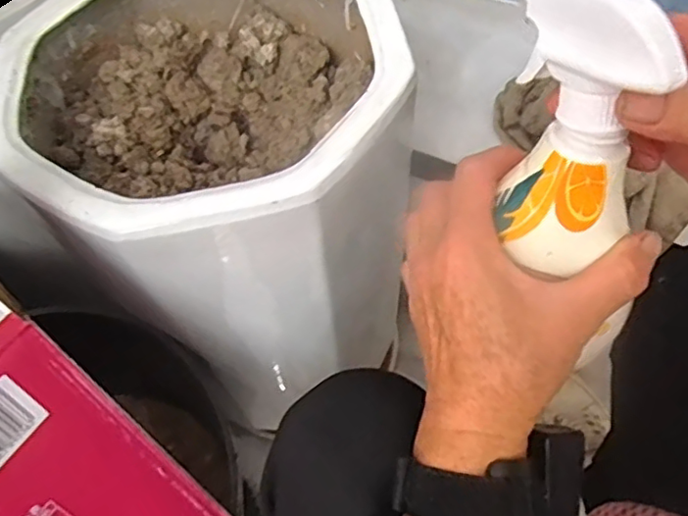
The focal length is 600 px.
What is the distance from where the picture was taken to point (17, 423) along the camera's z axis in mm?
282

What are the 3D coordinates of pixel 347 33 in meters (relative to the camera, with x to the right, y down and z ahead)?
(0.003, -0.198, 0.516)

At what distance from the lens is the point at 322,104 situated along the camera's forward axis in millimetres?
485

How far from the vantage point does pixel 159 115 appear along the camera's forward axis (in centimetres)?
47.5

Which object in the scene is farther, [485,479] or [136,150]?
[136,150]

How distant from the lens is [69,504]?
30.3cm

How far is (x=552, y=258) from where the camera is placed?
10.85 inches

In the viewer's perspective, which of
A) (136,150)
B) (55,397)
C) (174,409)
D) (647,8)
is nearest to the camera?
(647,8)

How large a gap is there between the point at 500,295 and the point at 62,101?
413 mm

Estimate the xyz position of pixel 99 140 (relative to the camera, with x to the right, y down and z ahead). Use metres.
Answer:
(-0.183, -0.088, 0.439)

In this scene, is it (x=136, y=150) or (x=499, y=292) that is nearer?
(x=499, y=292)

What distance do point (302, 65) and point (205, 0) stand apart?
0.119 metres

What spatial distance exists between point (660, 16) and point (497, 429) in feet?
0.560

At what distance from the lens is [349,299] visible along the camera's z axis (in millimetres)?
493

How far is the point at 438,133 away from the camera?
66.4 centimetres

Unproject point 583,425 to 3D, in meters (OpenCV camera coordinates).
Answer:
(0.284, 0.197, 0.722)

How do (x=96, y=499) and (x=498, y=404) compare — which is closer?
(x=498, y=404)

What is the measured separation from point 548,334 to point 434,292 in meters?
0.052

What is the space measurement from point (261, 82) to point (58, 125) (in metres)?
0.172

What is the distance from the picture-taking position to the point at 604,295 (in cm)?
25.8

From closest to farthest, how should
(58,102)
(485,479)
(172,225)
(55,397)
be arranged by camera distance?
1. (485,479)
2. (55,397)
3. (172,225)
4. (58,102)

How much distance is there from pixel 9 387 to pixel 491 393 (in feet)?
0.723

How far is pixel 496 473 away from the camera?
0.250 metres
